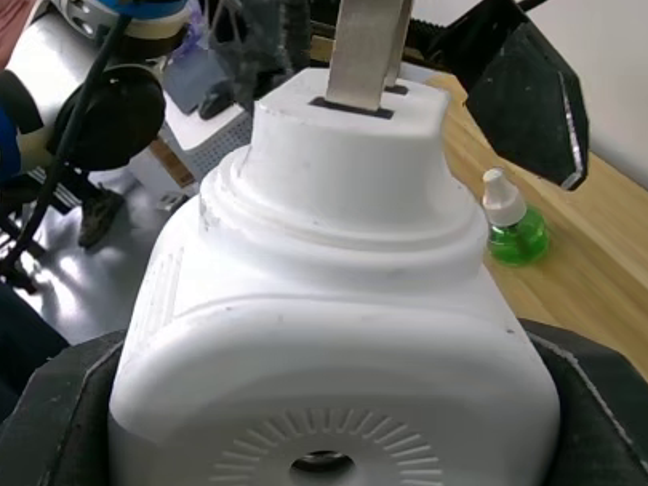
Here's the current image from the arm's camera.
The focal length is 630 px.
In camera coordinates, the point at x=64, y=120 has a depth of 30.9 cm.
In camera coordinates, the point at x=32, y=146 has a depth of 30.9 cm.
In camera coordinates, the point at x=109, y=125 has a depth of 32.3 cm.
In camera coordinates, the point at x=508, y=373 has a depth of 7.2 cm.
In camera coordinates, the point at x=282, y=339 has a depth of 6.5 cm.
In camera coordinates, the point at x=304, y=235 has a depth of 7.1 cm.
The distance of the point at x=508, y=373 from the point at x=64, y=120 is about 29.3 cm.
